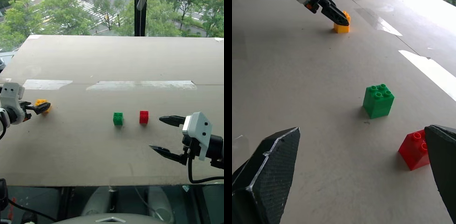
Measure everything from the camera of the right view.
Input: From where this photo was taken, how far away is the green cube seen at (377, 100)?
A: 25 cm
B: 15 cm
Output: A
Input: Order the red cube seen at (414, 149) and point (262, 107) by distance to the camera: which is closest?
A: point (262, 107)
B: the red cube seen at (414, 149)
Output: B
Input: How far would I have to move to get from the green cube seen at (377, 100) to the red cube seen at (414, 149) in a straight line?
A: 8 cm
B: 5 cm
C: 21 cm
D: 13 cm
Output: A
